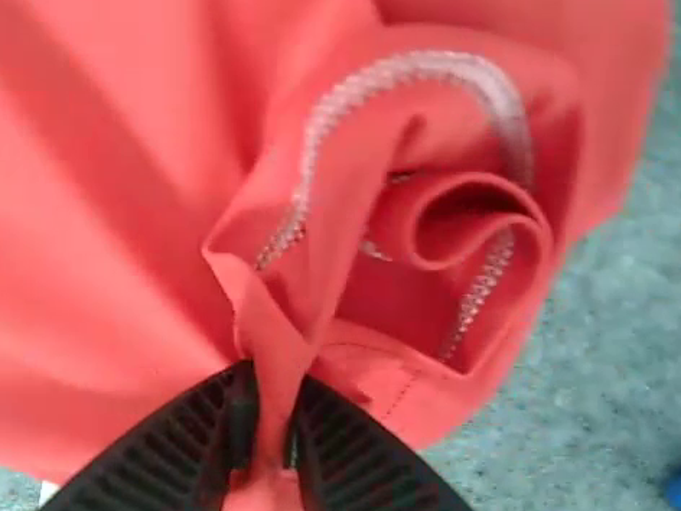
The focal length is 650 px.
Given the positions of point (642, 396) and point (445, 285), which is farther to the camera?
point (642, 396)

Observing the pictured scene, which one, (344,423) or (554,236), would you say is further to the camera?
(554,236)

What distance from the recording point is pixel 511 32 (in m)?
0.134

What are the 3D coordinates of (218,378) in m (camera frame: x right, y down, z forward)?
(-0.024, 0.024, 0.124)

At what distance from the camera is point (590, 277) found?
183 mm

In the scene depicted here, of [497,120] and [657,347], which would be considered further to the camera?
[657,347]

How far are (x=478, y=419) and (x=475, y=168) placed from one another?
10.1 cm

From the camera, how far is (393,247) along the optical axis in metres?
0.140

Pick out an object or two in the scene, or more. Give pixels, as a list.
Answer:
- red shirt [56,189]

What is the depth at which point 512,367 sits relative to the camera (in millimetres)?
198

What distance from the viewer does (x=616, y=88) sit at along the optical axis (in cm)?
13.8

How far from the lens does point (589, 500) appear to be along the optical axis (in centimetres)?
22.6

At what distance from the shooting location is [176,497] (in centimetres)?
9.2

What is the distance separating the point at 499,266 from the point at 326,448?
0.210 ft

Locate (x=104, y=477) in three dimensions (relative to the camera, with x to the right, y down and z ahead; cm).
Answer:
(-3.4, 3.2, 9.2)

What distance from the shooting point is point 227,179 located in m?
0.149

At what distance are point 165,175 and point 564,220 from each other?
8.9 centimetres

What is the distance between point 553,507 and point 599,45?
161 mm
